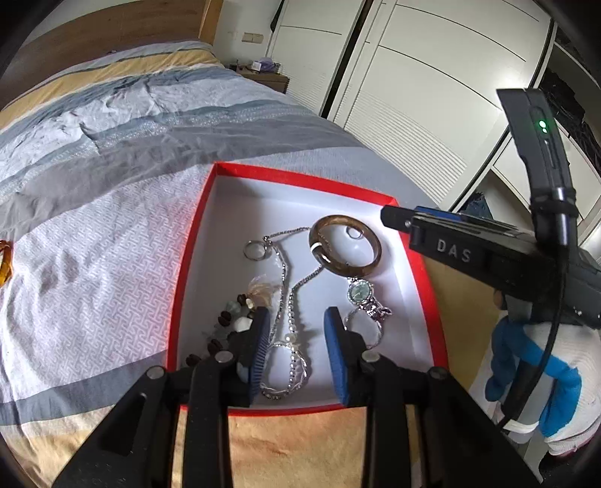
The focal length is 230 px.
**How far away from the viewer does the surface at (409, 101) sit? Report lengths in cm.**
80.1 cm

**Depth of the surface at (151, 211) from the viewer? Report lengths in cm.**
19.0 cm

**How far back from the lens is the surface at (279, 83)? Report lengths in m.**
1.284 m

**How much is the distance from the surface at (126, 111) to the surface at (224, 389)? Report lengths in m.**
0.574 m

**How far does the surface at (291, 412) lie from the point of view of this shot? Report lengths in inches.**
4.1 in

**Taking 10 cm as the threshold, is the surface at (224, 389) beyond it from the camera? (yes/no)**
no

